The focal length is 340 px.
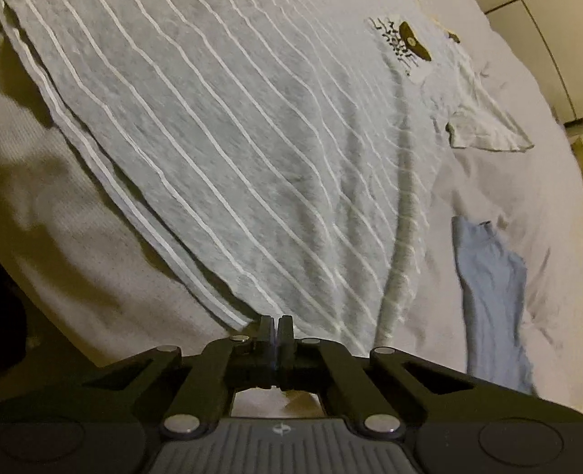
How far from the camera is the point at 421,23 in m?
0.461

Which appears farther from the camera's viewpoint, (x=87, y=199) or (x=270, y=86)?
(x=270, y=86)

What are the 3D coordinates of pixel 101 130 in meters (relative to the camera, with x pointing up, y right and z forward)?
(0.059, -0.103, 0.158)

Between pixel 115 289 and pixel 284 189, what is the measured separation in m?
0.123

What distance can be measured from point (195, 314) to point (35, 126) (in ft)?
0.458

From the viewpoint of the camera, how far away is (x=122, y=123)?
166mm

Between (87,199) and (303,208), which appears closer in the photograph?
(87,199)

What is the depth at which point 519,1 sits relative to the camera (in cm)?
116.9

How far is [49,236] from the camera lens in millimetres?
144

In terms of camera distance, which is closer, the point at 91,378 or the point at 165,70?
the point at 91,378

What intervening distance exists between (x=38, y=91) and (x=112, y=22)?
6.4 centimetres

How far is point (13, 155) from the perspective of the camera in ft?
0.433

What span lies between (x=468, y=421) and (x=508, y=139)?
0.582 m

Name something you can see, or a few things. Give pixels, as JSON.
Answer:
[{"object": "blue garment", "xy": [493, 299]}]

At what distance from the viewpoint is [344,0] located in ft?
1.094

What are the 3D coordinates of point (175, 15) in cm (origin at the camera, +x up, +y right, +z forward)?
(15.5, -8.0, 19.0)

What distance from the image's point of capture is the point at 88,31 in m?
0.151

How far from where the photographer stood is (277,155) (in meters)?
0.224
